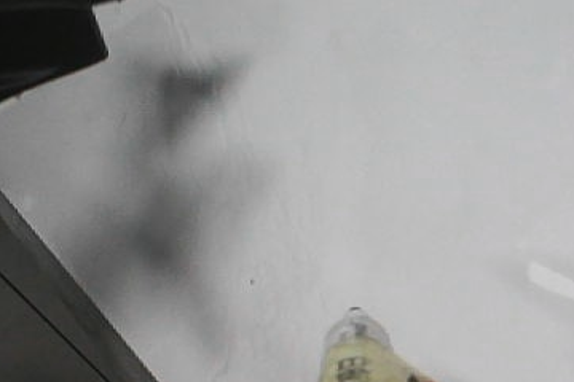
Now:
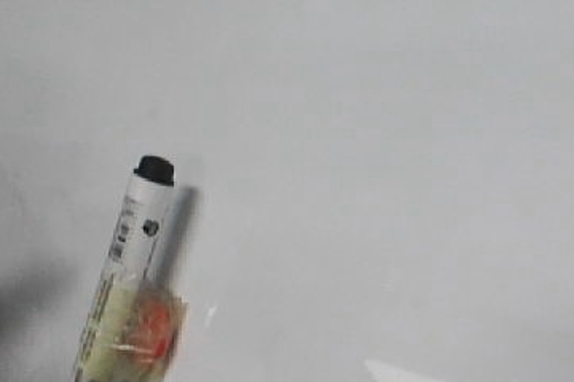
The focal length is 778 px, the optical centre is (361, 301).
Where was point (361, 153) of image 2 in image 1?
out of view
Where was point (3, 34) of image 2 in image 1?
out of view
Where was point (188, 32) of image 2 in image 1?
out of view
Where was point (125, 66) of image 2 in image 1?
out of view
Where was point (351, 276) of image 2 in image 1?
[572, 71]
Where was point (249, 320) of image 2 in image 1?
[444, 137]
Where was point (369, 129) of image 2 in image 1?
out of view
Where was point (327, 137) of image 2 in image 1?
out of view
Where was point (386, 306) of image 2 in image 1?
out of view
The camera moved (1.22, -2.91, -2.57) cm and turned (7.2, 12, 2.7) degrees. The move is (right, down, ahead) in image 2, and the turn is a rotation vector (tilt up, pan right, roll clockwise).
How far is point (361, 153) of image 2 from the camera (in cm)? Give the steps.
Match in image 1: out of view, so can't triangulate
Depth ≈ 26.5 cm
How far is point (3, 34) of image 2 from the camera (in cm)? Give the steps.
Match in image 1: out of view, so can't triangulate
Depth ≈ 46.9 cm
